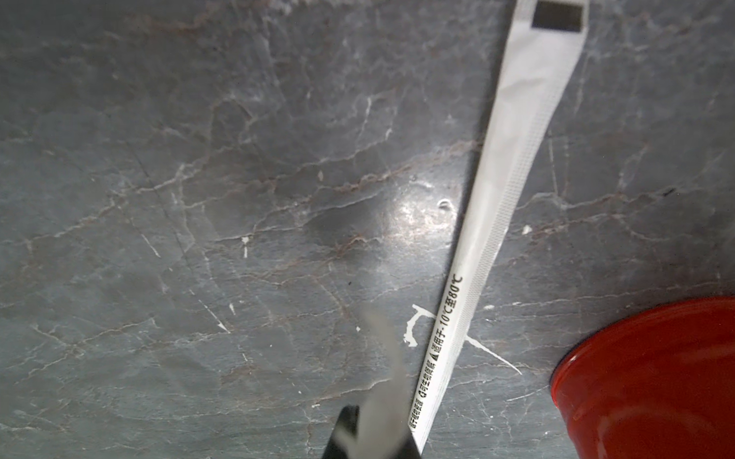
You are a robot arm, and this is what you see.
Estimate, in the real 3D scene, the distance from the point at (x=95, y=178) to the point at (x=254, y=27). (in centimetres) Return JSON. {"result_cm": 6.1}
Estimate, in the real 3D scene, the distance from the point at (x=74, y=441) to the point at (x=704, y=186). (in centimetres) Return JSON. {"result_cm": 31.6}
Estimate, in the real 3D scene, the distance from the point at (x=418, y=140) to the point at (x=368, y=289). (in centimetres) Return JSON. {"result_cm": 5.4}
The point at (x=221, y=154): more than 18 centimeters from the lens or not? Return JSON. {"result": false}
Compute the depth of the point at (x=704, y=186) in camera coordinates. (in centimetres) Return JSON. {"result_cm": 9.2}
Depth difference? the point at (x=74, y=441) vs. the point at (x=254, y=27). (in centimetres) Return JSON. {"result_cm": 12.5}
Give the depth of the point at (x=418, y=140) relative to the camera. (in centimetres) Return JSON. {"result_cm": 8.5}
